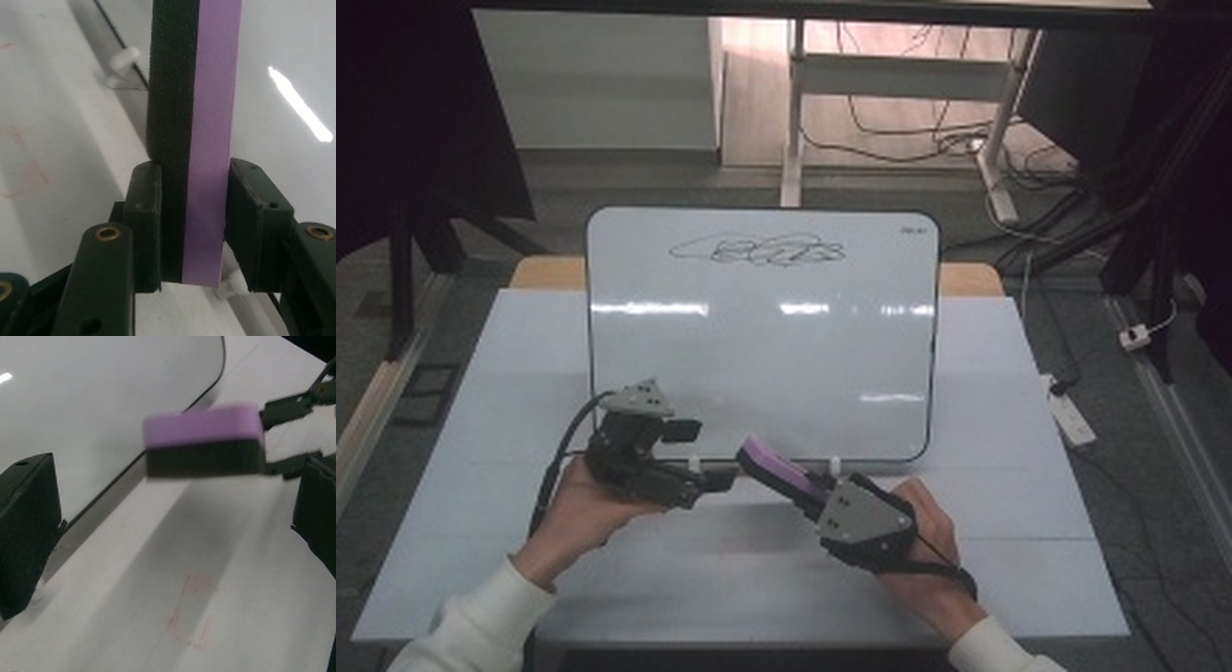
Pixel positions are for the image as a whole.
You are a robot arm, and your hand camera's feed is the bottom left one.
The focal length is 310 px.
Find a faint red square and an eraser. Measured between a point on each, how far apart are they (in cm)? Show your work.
Faint red square: pixel (192, 611), depth ≈ 21.1 cm
Eraser: pixel (204, 440), depth ≈ 13.5 cm
Gap in the image plane ≈ 10.2 cm
Depth gap = 21.1 - 13.5 = 7.6 cm
Distance = √(gap in the image plane² + depth gap²) = √(10.2² + 7.6²) = 12.7 cm
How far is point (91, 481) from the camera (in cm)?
19.9
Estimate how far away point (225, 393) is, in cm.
34.5
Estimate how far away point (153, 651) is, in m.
0.191
